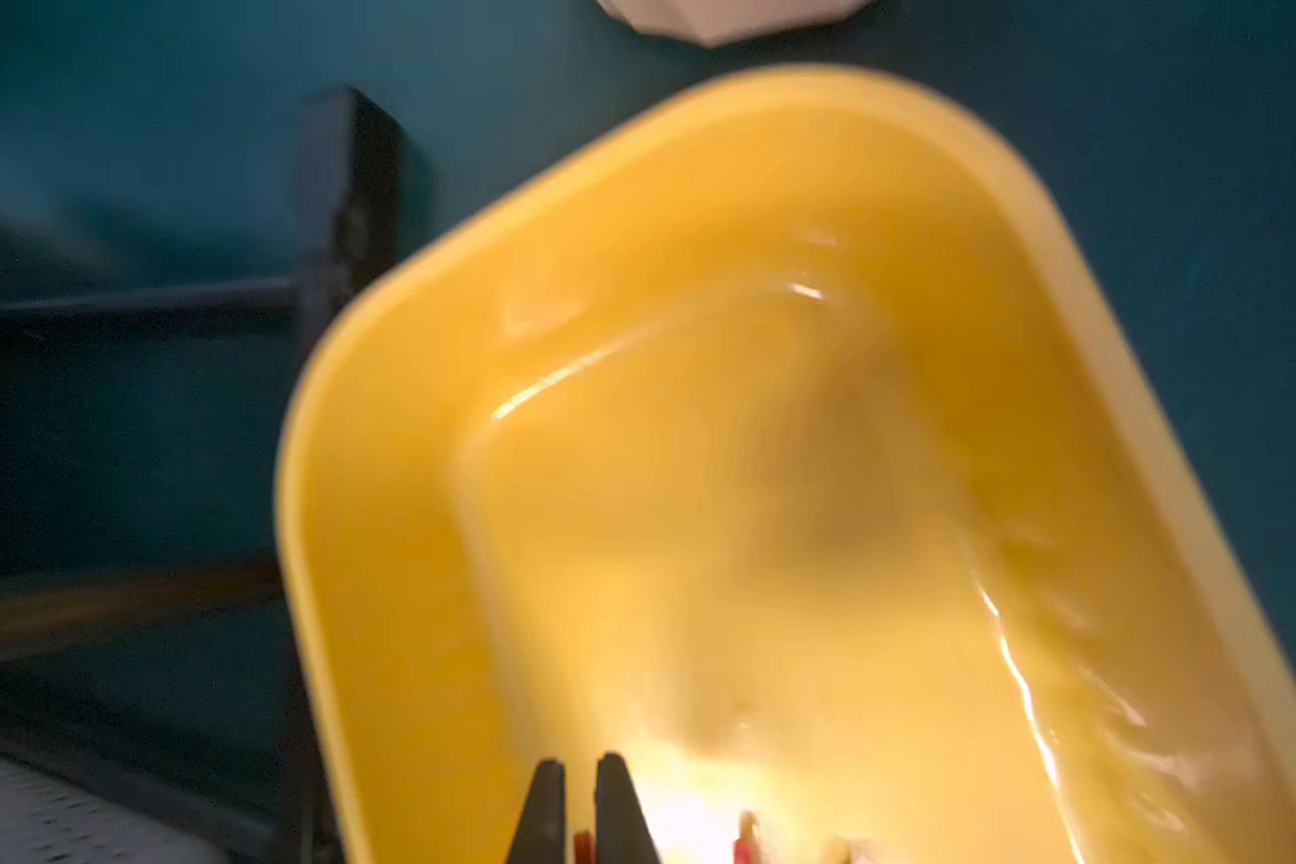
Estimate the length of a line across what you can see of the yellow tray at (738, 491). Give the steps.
Physical size ≈ 18.1 cm
Opposite edges: (280, 541), (1221, 535)
Size in the image = √((1221 - 280)² + (541 - 535)²) = 941 px
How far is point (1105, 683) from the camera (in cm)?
12.3
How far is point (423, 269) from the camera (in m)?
0.131
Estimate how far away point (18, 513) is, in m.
0.290
